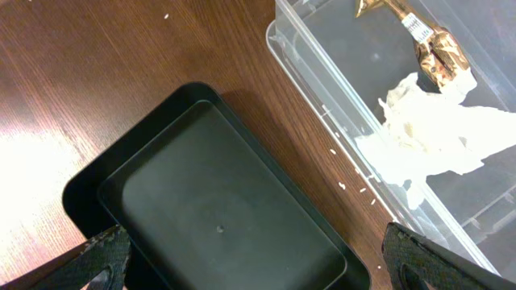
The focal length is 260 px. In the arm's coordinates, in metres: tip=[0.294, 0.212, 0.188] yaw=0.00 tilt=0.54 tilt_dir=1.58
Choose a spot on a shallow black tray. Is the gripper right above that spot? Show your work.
Shallow black tray: pixel (218, 217)
Where the gripper would land: (258, 190)
Offset right in the image ≈ -0.045 m
Offset up in the image ≈ -0.031 m
Image right, in the arm's axes = (cos(yaw), sin(yaw)) = (cos(0.00), sin(0.00)) = (1.000, 0.000)
Image up, in the arm's axes = (-sin(yaw), cos(yaw)) = (0.000, 1.000)
Move = offset right × image right + offset up × image up = -0.045 × (1.000, 0.000) + (-0.031) × (0.000, 1.000) = (-0.045, -0.031) m
New position = tip + move = (0.294, 0.212) + (-0.045, -0.031) = (0.249, 0.181) m
Distance to move = √((-0.045)² + (-0.031)²) = 0.055 m
Lined up (within 0.02 m)? 0.055 ≥ 0.02, so no
